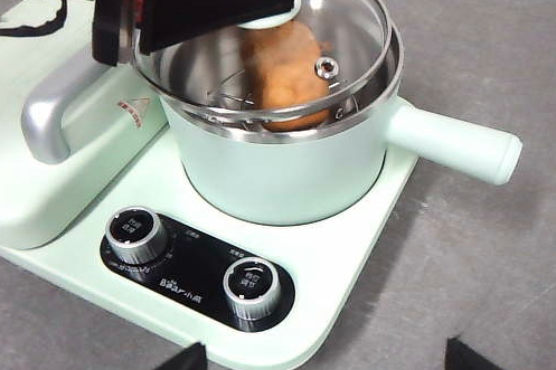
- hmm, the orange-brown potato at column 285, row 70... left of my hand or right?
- Left
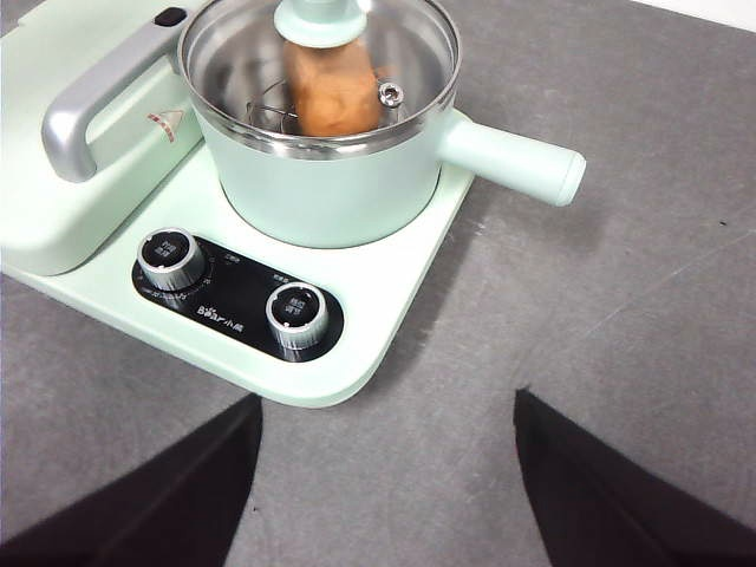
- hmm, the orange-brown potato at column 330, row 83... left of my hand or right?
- Left
